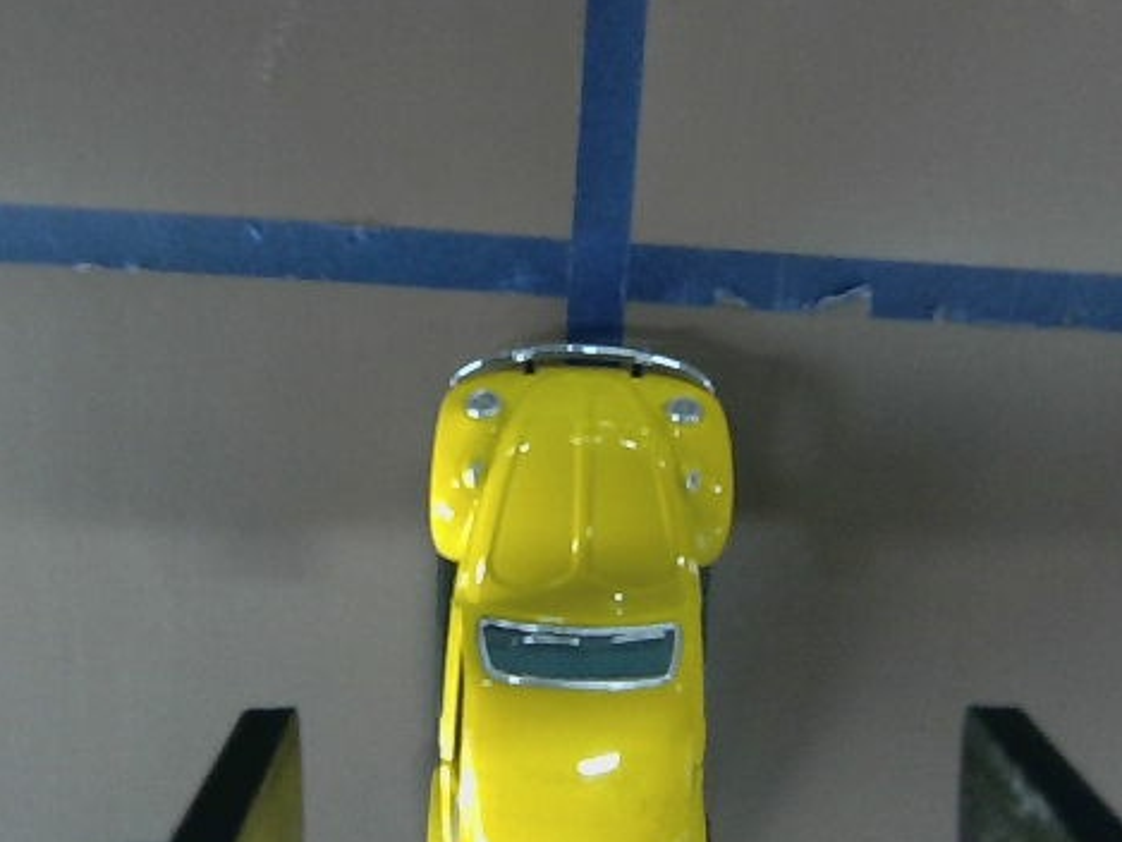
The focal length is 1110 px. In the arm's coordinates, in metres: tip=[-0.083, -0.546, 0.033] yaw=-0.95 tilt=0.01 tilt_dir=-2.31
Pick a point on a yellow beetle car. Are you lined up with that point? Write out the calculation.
Yellow beetle car: at (582, 716)
Spot straight below the gripper: (623, 736)
Gap right in the image ≈ -0.006 m
Gap up in the image ≈ 0.003 m
Image right, in the arm's axes = (cos(yaw), sin(yaw)) = (cos(-0.95), sin(-0.95)) = (0.582, -0.813)
Image up, in the arm's axes = (-sin(yaw), cos(yaw)) = (0.813, 0.582)
Move = gap right × image right + gap up × image up = -0.006 × (0.582, -0.813) + 0.003 × (0.813, 0.582) = (-0.001, 0.007) m
New position = tip + move = (-0.083, -0.546) + (-0.001, 0.007) = (-0.084, -0.539) m
Length of the move = √((-0.001)² + 0.007²) = 0.007 m
Lined up (within 0.02 m)? 0.007 < 0.02, so yes
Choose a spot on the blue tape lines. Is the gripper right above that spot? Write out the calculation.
Blue tape lines: at (618, 25)
Spot straight below the gripper: (623, 736)
Gap right in the image ≈ 0.003 m
Gap up in the image ≈ 0.105 m
Image right, in the arm's axes = (cos(yaw), sin(yaw)) = (cos(-0.95), sin(-0.95)) = (0.582, -0.813)
Image up, in the arm's axes = (-sin(yaw), cos(yaw)) = (0.813, 0.582)
Move = gap right × image right + gap up × image up = 0.003 × (0.582, -0.813) + 0.105 × (0.813, 0.582) = (0.087, 0.059) m
New position = tip + move = (-0.083, -0.546) + (0.087, 0.059) = (0.004, -0.487) m
Length of the move = √(0.087² + 0.059²) = 0.105 m
Lined up (within 0.02 m)? 0.105 ≥ 0.02, so no
